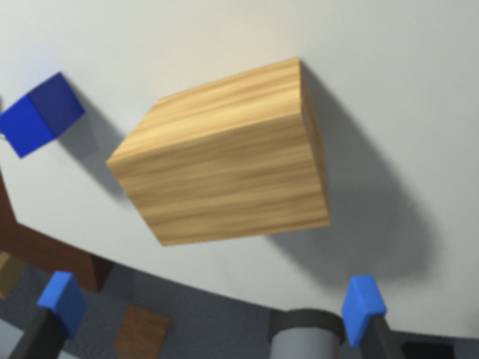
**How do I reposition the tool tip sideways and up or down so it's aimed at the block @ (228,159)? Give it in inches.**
0.2 inches right, 1.3 inches up

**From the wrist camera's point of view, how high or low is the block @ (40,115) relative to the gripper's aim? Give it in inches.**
1.5 inches up

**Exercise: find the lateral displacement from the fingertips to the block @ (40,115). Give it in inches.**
4.5 inches left

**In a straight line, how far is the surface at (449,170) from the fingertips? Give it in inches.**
7.4 inches

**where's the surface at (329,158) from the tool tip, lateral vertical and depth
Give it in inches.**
2.8 inches right, 0.2 inches up, 4.5 inches forward

